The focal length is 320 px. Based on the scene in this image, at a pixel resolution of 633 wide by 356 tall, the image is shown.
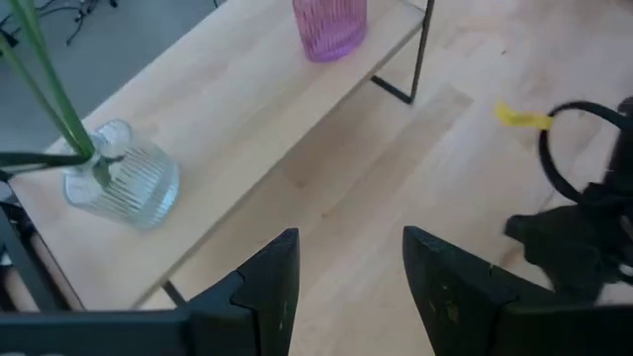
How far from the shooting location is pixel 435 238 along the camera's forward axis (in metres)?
0.093

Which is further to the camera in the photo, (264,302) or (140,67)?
(140,67)

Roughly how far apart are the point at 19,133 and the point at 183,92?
2.022m

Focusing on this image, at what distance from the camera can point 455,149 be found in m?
0.417

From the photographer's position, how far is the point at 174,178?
284mm

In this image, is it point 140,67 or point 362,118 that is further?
point 140,67

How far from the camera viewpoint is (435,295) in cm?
8.1

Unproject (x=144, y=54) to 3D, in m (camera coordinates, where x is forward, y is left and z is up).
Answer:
(1.771, 0.971, 0.706)

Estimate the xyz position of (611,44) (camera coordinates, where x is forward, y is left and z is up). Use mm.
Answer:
(441, -407, 189)

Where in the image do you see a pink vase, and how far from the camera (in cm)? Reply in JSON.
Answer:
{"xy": [329, 25], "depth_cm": 28.5}

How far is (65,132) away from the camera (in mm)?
206

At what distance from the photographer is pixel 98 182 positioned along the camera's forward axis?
22.1 centimetres

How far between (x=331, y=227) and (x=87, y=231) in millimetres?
252

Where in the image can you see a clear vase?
(124, 183)

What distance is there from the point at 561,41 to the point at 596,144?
16.9 centimetres

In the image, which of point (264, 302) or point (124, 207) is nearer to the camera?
point (264, 302)

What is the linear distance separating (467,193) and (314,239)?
0.197m

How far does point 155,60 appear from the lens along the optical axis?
0.347 m

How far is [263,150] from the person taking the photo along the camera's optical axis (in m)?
0.286
